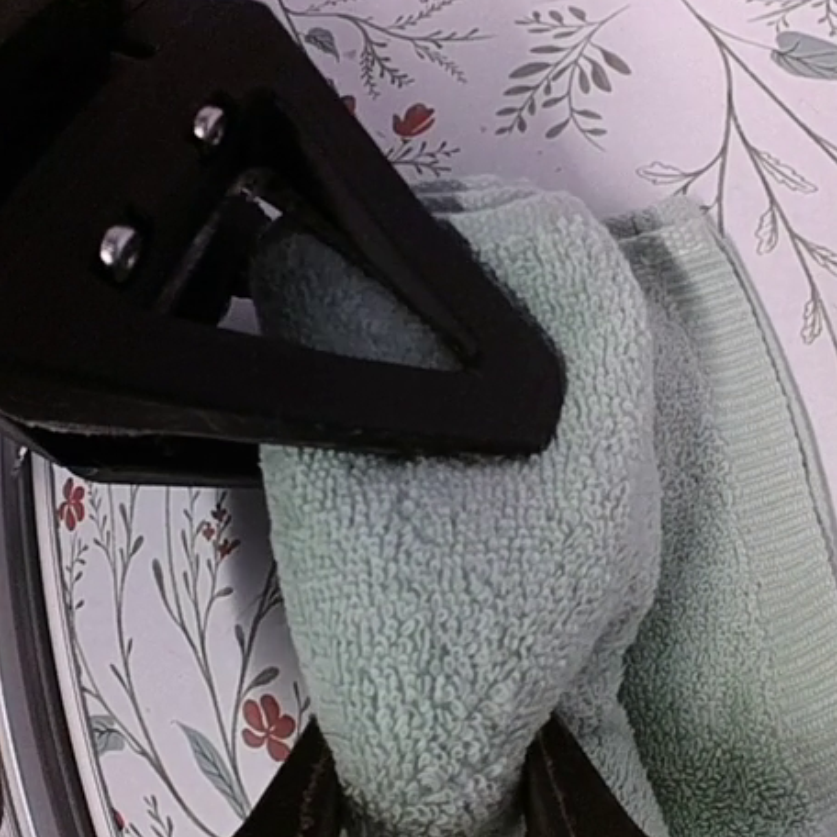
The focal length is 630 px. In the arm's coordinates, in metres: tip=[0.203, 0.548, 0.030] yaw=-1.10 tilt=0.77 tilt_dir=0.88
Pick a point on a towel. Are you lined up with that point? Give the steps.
Towel: at (468, 601)
Where the gripper would land if lowered straight down: (433, 725)
Error right in the picture ≈ 0.011 m
Error up in the picture ≈ 0.022 m
Picture right, in the arm's axes = (cos(yaw), sin(yaw)) = (cos(-1.10), sin(-1.10)) = (0.454, -0.891)
Picture up, in the arm's axes = (-sin(yaw), cos(yaw)) = (0.891, 0.454)
Move = error right × picture right + error up × picture up = 0.011 × (0.454, -0.891) + 0.022 × (0.891, 0.454) = (0.025, 0.000) m
Goal = tip + move = (0.203, 0.548) + (0.025, 0.000) = (0.228, 0.548) m
Distance to move = √(0.025² + 0.000²) = 0.025 m
Lined up (within 0.02 m)? 0.025 ≥ 0.02, so no
